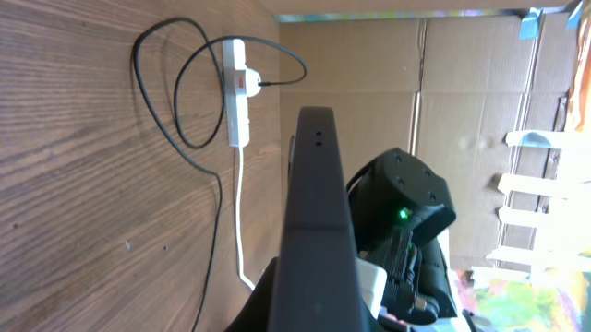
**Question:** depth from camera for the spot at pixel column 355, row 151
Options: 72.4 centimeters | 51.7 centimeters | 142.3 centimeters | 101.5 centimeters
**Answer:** 101.5 centimeters

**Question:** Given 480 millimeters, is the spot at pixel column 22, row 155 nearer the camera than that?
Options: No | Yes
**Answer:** Yes

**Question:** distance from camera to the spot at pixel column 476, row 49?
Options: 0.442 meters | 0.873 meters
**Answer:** 0.873 meters

